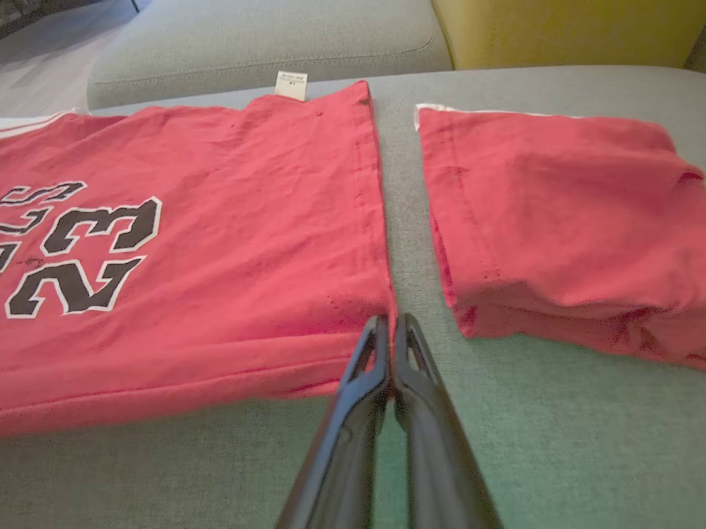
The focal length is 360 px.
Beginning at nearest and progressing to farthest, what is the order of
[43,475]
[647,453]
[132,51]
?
[647,453]
[43,475]
[132,51]

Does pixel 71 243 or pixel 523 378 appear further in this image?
pixel 71 243

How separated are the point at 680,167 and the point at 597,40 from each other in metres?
0.384

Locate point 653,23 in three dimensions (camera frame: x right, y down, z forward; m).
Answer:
(0.371, -0.302, 0.425)

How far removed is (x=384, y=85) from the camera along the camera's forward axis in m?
0.357

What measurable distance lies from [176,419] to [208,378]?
1.39 inches

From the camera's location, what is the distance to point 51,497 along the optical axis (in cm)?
15.6

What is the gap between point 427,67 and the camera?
21.21 inches

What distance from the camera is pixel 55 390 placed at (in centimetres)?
15.8

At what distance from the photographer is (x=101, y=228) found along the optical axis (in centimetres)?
24.2

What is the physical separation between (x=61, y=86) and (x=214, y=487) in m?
1.868

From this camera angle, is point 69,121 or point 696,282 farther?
point 69,121

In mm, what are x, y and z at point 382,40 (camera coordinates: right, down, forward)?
(43, -319, 536)

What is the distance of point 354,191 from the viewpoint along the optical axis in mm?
229

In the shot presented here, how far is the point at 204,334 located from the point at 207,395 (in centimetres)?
3.4

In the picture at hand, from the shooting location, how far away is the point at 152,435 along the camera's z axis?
0.540 feet

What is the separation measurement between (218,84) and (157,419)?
50.5 centimetres

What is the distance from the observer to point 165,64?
556 mm

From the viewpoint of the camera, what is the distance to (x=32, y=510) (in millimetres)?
154

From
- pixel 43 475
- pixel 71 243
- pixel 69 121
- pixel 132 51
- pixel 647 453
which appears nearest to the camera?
pixel 647 453

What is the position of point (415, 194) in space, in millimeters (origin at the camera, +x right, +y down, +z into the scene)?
(40, -45, 234)

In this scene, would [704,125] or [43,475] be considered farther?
[704,125]

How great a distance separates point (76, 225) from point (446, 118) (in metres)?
0.241
